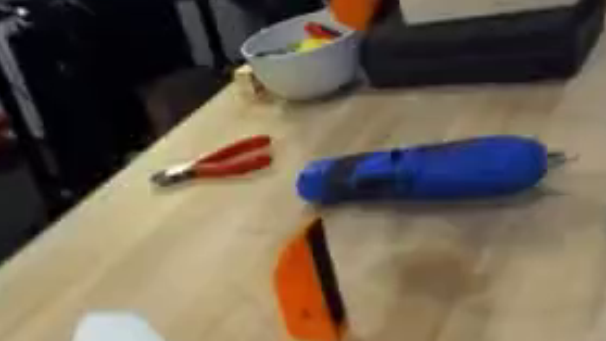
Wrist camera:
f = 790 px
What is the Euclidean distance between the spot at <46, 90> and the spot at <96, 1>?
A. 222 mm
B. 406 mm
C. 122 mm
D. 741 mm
B. 406 mm
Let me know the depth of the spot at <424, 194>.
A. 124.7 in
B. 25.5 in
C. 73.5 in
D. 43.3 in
B. 25.5 in
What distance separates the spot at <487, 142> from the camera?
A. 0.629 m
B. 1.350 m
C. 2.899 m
A. 0.629 m
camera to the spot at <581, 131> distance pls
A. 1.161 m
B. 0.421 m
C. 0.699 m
C. 0.699 m
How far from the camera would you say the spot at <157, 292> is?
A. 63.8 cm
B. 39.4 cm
A. 63.8 cm
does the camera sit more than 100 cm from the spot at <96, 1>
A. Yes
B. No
A. Yes
